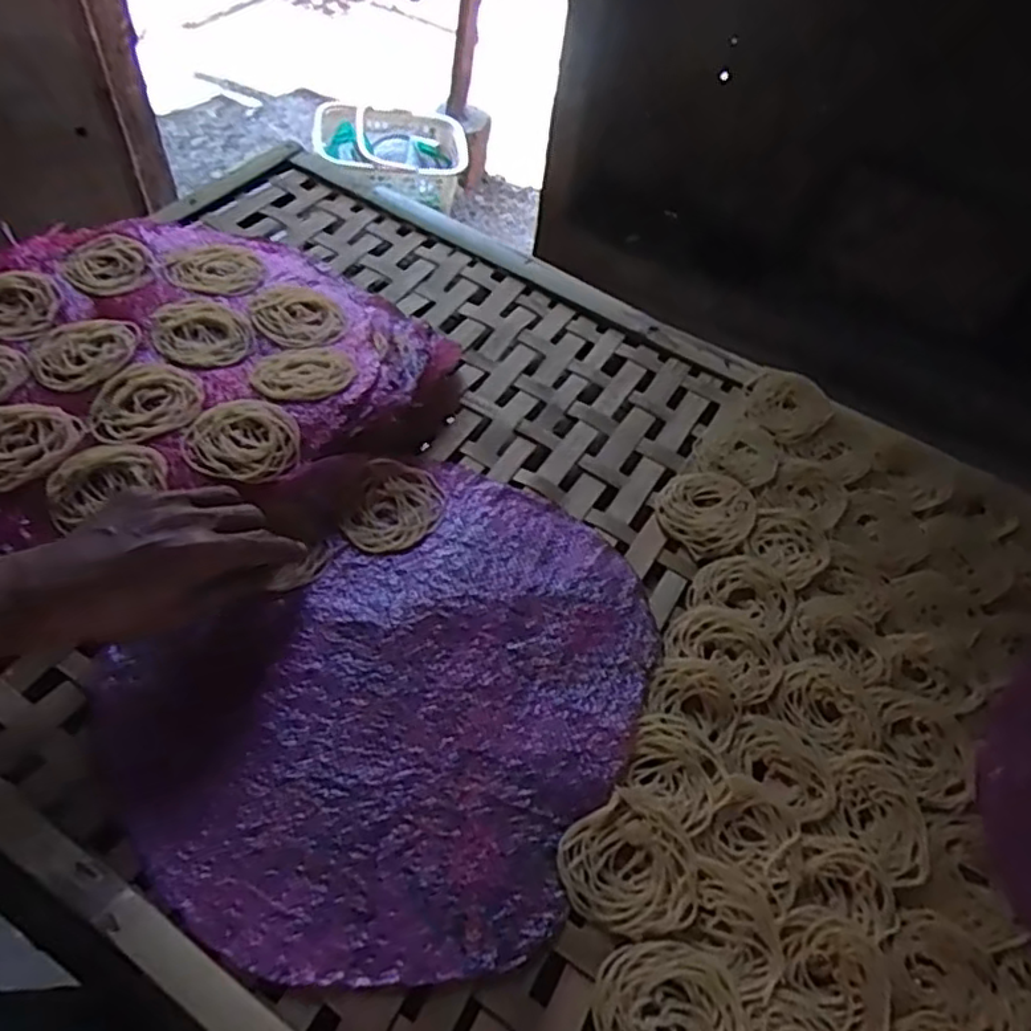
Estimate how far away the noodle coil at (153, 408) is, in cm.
54.1
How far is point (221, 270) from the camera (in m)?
0.65
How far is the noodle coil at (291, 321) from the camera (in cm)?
62.8
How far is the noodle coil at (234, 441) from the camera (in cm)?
52.3
